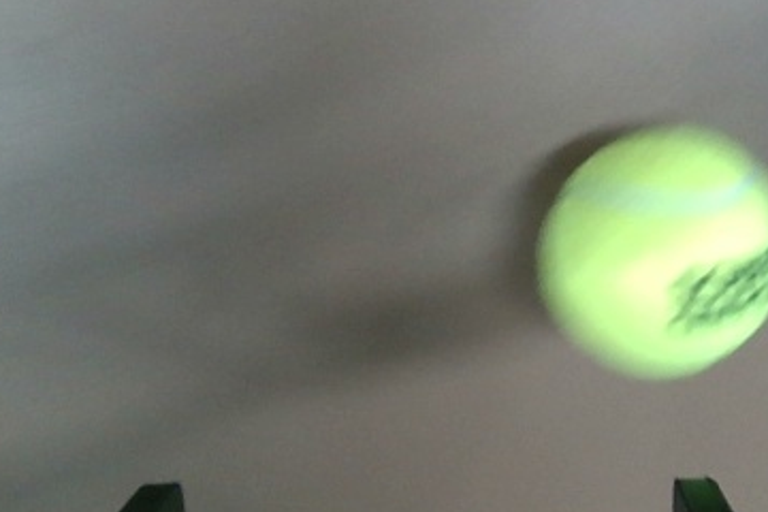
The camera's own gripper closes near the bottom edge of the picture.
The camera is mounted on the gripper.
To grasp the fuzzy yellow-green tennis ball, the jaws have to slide right.
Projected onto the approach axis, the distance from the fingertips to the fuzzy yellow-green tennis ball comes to 0.053 metres.
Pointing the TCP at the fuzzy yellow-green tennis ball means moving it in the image up.
